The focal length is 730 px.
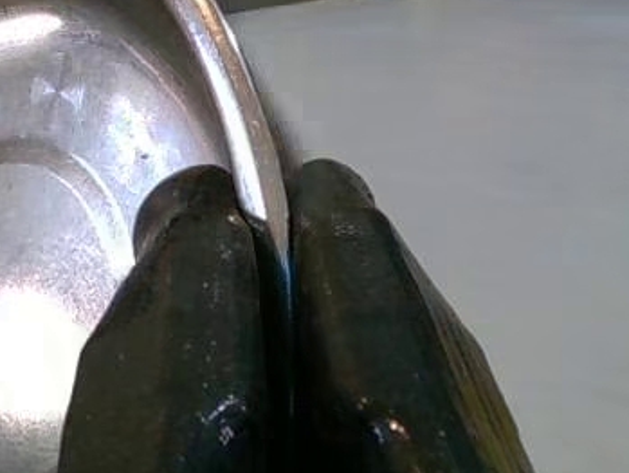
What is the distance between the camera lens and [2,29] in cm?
14.6

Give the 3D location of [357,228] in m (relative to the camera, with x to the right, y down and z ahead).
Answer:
(0.004, -0.001, 0.077)

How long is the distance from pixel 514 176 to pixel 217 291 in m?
0.33

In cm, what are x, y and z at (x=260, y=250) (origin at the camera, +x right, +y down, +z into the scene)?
(-0.6, 0.1, 7.9)

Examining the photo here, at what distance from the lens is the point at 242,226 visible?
0.08 m

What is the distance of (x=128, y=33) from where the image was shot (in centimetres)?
12.8

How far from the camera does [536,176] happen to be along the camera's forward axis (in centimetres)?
37.3

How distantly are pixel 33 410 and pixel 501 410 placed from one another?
102 mm

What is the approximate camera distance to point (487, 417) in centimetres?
6.5

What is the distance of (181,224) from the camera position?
0.07 meters

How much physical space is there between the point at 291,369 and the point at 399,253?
0.02 m

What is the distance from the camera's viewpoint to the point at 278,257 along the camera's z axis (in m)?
0.08

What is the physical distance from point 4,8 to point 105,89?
0.03 metres

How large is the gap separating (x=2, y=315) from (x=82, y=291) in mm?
24

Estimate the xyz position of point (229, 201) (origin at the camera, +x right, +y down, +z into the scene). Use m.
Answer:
(-0.010, -0.004, 0.082)

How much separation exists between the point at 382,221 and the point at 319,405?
0.02 metres

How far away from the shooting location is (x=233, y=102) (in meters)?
0.08

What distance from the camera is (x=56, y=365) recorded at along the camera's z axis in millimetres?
136
